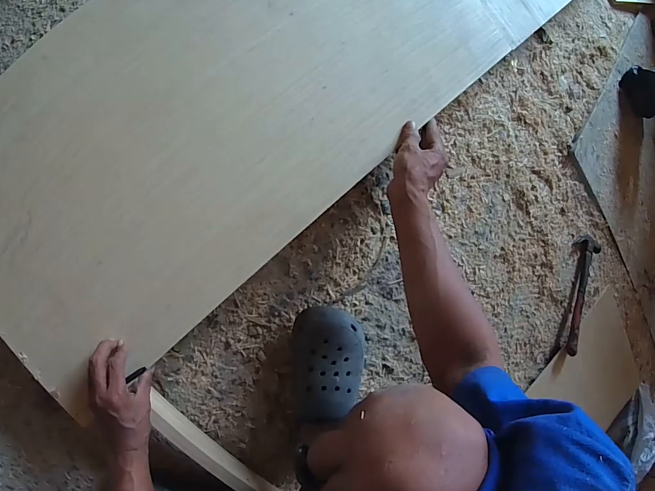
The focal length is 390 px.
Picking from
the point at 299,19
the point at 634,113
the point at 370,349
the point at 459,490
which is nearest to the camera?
the point at 459,490

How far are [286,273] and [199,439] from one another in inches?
12.04

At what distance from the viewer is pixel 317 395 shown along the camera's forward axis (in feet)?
1.855

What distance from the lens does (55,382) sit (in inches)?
17.42

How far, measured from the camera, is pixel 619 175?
837mm

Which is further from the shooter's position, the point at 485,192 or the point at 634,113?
the point at 634,113

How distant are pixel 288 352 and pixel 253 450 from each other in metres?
0.207

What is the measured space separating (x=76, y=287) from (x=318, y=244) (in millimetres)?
377

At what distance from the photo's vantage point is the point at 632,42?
0.882 metres

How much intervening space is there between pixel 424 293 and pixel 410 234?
8.1cm

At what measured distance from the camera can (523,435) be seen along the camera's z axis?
8.94 inches

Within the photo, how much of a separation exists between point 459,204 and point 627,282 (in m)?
0.674

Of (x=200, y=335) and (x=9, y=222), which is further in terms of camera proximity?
(x=200, y=335)

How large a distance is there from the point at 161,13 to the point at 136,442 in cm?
59.1

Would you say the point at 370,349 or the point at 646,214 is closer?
the point at 370,349

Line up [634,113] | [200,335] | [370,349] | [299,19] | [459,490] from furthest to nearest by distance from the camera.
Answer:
[634,113] → [370,349] → [200,335] → [299,19] → [459,490]

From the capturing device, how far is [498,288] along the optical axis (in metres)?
0.718

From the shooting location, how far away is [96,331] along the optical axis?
1.528 feet

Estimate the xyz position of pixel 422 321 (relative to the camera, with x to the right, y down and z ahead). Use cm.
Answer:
(11.4, 9.2, 45.7)

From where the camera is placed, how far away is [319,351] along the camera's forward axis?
0.572 m

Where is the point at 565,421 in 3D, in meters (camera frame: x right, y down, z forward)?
(0.162, 0.123, 0.212)

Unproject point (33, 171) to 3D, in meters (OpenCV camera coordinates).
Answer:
(-0.404, -0.096, 0.419)

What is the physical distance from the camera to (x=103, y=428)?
0.403 meters
